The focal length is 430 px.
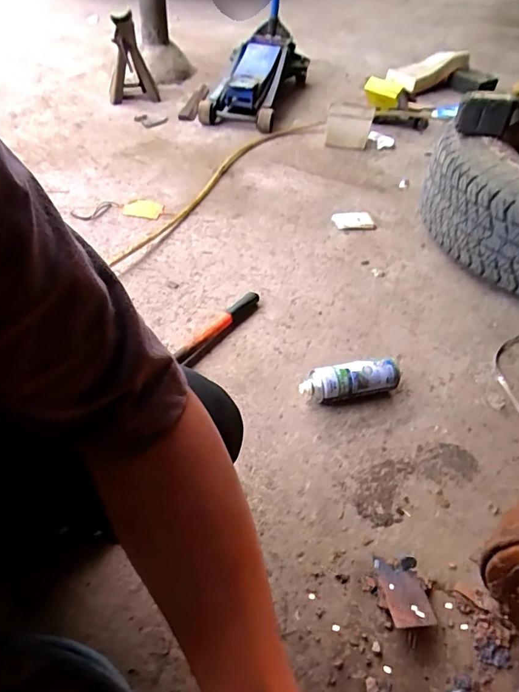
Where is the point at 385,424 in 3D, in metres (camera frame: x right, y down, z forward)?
(0.232, 0.148, 0.803)

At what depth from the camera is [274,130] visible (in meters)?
1.521

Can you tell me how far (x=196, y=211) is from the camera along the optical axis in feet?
4.040

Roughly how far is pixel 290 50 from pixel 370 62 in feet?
1.452

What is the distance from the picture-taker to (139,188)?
1286 millimetres

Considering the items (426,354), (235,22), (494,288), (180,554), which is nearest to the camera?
(180,554)

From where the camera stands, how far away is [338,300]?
3.358 ft

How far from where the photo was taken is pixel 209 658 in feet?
0.785

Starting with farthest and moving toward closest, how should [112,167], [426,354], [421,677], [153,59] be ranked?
[153,59]
[112,167]
[426,354]
[421,677]

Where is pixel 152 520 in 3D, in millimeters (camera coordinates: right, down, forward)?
(-65, 107, 254)

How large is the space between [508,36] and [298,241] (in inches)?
74.43

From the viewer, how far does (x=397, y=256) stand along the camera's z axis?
1.114 meters

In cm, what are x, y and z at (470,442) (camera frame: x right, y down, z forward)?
(37.9, 17.7, 79.2)

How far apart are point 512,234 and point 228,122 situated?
3.371 ft

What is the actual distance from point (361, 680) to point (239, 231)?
39.35 inches

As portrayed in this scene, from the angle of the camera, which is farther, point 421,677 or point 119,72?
point 119,72

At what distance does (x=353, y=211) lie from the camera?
125.0 cm

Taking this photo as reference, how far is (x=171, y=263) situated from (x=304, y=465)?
1.934ft

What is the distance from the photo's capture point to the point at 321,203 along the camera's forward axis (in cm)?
127.6

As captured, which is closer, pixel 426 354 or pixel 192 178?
pixel 426 354

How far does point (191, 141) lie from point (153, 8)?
2.022 ft

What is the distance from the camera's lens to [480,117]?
1.003 m

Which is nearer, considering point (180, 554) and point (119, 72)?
point (180, 554)
